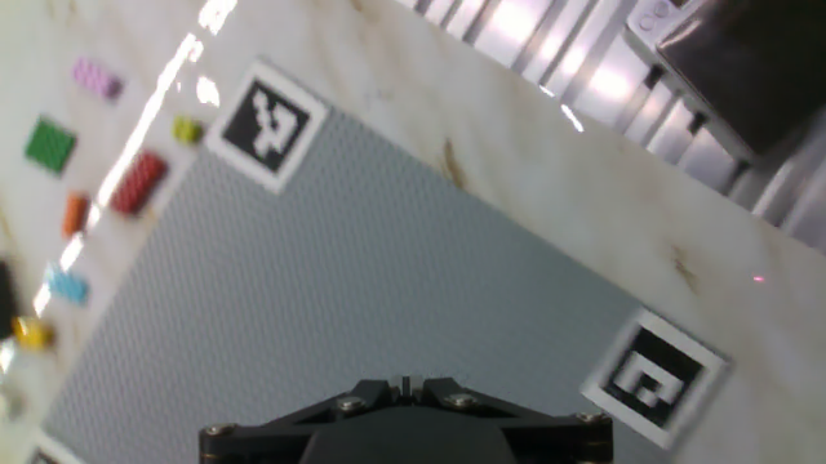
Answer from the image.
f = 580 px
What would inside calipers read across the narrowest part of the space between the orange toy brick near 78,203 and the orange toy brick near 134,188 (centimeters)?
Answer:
2.1
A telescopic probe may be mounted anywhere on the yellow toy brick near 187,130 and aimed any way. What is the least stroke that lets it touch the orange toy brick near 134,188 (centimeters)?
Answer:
1.9
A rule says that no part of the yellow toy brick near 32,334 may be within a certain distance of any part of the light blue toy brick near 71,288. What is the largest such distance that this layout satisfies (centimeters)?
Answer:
2.2
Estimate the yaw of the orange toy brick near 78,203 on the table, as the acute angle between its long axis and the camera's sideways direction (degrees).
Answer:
75
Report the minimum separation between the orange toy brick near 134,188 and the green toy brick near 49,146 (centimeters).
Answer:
4.6
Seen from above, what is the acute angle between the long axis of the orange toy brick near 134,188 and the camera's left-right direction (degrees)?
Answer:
54
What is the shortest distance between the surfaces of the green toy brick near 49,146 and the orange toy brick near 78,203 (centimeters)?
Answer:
1.9
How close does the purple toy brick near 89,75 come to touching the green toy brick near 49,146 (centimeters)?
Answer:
3.6
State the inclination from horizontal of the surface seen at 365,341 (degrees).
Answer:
1
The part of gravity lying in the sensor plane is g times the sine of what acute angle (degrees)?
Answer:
6
